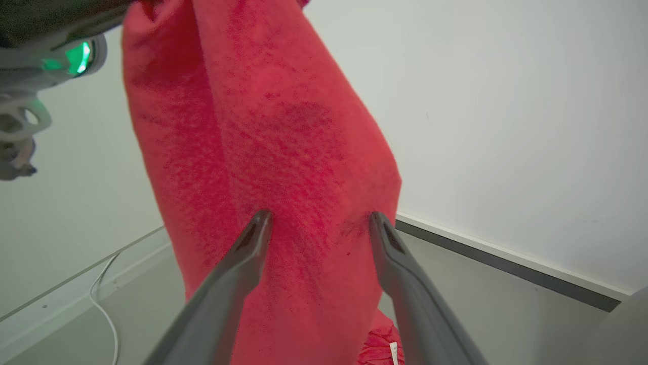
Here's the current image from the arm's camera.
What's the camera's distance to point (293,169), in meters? about 0.105 m
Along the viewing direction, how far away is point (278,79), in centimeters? about 9.1 cm
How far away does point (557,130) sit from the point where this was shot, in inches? about 17.8 in
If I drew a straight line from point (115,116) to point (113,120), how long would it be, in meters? about 0.010 m
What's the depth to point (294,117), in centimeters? about 9.6 cm
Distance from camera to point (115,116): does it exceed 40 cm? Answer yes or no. yes
